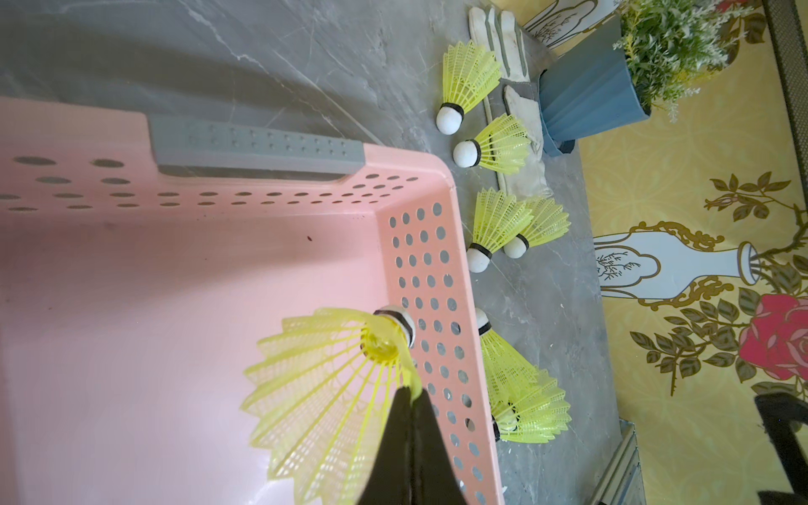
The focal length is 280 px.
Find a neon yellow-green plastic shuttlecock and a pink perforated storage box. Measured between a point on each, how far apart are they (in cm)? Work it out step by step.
Neon yellow-green plastic shuttlecock: pixel (495, 150), depth ≈ 30.9 cm
Pink perforated storage box: pixel (155, 269), depth ≈ 14.5 cm
Gap in the image plane ≈ 25.2 cm
Depth gap = 30.9 - 14.5 = 16.4 cm
Straight-line distance = sqrt(gap in the image plane^2 + depth gap^2) = sqrt(25.2^2 + 16.4^2) = 30.1 cm
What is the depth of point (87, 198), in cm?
11.1
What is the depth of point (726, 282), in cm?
47.7
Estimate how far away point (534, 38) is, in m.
0.53
